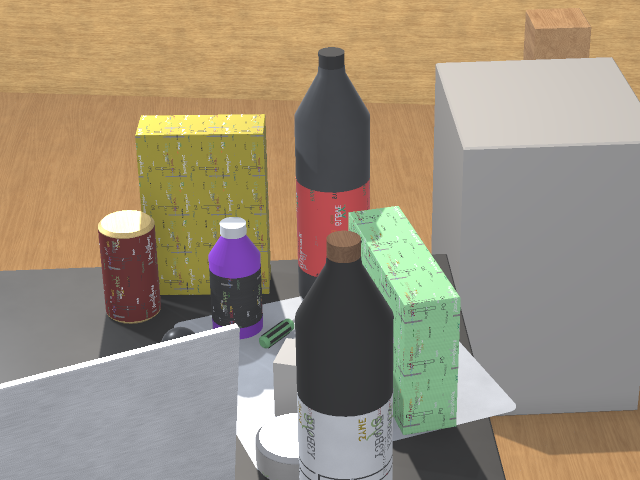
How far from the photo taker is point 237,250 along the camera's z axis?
1.673m

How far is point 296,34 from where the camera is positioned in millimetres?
4634

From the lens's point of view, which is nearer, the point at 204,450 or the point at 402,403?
the point at 204,450

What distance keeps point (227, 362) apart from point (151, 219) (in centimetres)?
41.7

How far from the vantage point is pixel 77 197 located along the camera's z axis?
415.1 cm

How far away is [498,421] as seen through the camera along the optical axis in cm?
317.0

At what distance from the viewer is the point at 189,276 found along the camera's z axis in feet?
5.894

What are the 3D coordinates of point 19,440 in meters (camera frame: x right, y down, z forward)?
(-0.263, 0.175, 1.290)

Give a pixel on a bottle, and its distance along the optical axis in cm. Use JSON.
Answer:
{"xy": [329, 162], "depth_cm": 168.5}

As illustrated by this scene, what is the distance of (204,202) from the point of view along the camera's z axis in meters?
1.748

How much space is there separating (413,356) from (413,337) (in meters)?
0.023

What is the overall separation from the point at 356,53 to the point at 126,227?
3010mm

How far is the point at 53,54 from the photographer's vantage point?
15.611 ft

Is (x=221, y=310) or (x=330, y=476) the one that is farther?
(x=221, y=310)

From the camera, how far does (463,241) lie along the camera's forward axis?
297.5 cm

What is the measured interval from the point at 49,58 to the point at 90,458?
11.732 feet

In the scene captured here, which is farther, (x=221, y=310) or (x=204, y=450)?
(x=221, y=310)

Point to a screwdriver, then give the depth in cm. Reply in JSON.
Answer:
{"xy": [276, 333], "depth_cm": 170.1}

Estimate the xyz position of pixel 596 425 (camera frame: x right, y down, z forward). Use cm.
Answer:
(59.1, 39.7, 315.1)
